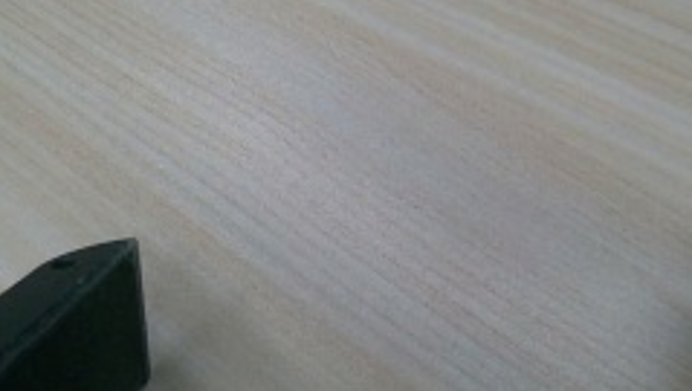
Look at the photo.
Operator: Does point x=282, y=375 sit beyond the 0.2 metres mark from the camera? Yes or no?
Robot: No
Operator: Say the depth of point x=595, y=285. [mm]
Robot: Around 103 millimetres
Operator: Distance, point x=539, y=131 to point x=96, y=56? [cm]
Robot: Around 9.0 centimetres
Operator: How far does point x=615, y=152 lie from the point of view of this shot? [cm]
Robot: Around 11.6 centimetres
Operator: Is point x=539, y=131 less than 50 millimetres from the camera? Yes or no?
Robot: No
